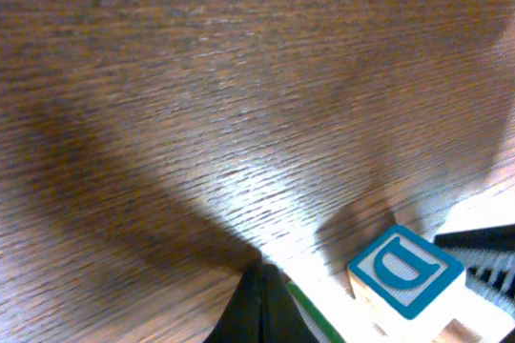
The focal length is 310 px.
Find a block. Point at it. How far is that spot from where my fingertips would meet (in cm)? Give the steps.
Where the fingertips would meet: at (259, 281), depth: about 9.5 cm
Block: at (407, 277), depth: about 11.0 cm
Forward = object depth - fingertip depth = 11.0 - 9.5 = 1.5 cm
Right of the fingertips: about 5.3 cm
Down from the fingertips: about 0.4 cm
Distance = sqrt(forward^2 + right^2 + down^2) = sqrt(1.5^2 + 5.3^2 + 0.4^2) = 5.5 cm
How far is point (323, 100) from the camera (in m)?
0.08
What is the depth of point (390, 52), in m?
0.09
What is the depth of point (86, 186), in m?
0.06
